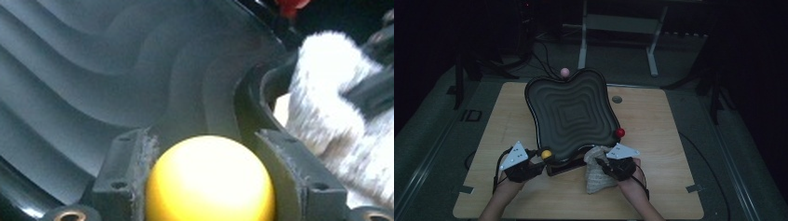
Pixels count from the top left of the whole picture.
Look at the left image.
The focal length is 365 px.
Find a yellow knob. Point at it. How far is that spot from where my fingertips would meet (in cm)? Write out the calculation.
Where the fingertips would meet: at (200, 173), depth ≈ 11.4 cm
Yellow knob: at (210, 201), depth ≈ 7.8 cm
Forward = object depth - fingertip depth = 7.8 - 11.4 = -3.6 cm
Right of the fingertips ≈ -0.1 cm
Down from the fingertips ≈ 0.4 cm
Distance = √(forward² + right² + down²) = √((-3.6)² + (-0.1)² + 0.4²) = 3.6 cm
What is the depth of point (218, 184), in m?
0.08
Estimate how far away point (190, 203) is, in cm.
7.9
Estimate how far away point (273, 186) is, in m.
0.09
